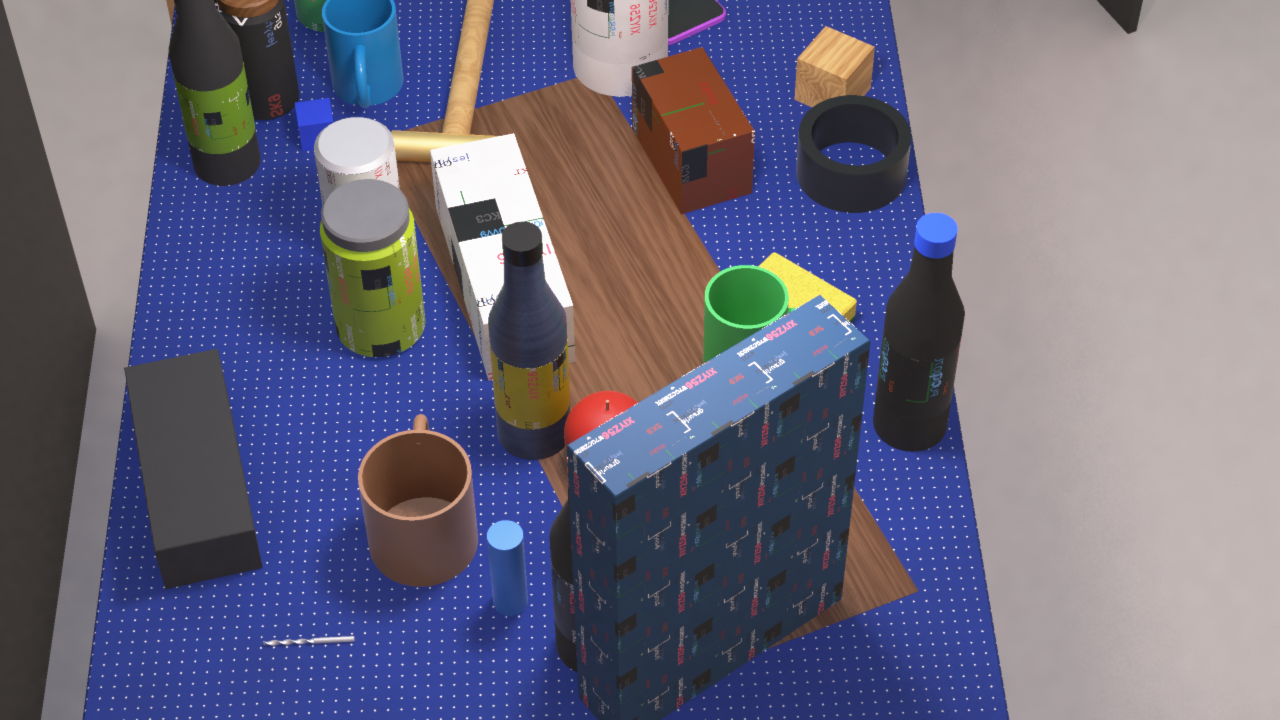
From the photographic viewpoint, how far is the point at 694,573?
157.6cm

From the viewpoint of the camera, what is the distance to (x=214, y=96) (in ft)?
6.428

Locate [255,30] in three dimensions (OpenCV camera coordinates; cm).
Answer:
(-33.4, -28.6, 200.4)

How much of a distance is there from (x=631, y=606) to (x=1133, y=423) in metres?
1.310

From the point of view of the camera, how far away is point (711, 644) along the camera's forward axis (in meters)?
1.664

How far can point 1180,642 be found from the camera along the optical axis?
2522mm

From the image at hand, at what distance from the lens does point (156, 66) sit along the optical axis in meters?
3.115

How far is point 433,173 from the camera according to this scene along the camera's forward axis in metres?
1.980

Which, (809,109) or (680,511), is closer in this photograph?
(680,511)

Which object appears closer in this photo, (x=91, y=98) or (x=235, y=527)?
(x=235, y=527)

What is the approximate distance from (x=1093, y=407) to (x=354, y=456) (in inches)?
46.03

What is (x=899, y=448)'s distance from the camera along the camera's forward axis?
1.849 meters

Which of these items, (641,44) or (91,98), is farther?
(91,98)

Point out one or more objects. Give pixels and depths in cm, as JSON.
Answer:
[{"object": "hammer", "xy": [459, 91], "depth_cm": 208.0}, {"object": "mug", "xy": [417, 489], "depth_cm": 180.9}]

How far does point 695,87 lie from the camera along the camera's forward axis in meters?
2.007

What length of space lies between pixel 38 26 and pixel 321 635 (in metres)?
1.679

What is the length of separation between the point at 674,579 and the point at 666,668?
0.350 feet

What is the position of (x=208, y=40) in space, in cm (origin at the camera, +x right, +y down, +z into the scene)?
(-36.0, -26.6, 192.4)
